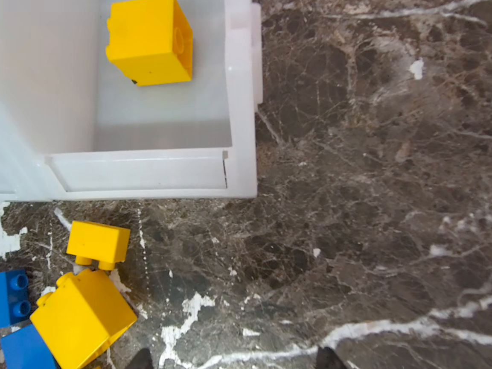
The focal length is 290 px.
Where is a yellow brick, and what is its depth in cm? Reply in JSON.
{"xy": [83, 316], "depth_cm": 15.5}
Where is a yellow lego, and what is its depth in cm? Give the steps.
Location: (148, 49)
Edges: (108, 44), (192, 36)
Span in the image = √((192 − 108)² + (44 − 36)²) = 84 px
True span ≈ 5.0 cm
Distance from the camera = focal length × true span ÷ span in the image = 290 × 5.0 ÷ 84 = 17.3 cm
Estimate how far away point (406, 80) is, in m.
0.173
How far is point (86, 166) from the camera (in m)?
0.149
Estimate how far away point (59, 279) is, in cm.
16.3
